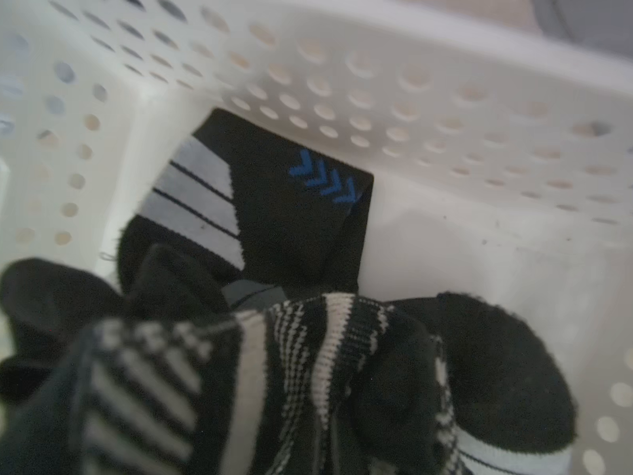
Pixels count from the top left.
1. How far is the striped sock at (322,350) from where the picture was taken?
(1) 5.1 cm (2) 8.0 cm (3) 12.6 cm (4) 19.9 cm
(2) 8.0 cm
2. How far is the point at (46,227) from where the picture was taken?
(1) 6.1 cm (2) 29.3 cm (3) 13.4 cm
(3) 13.4 cm
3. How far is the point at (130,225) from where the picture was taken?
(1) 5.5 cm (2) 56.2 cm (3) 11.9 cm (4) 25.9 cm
(3) 11.9 cm
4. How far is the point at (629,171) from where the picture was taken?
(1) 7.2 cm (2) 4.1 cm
(1) 7.2 cm
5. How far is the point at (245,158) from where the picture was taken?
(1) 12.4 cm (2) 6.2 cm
(1) 12.4 cm
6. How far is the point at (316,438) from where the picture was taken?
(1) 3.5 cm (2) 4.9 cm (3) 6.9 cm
(3) 6.9 cm
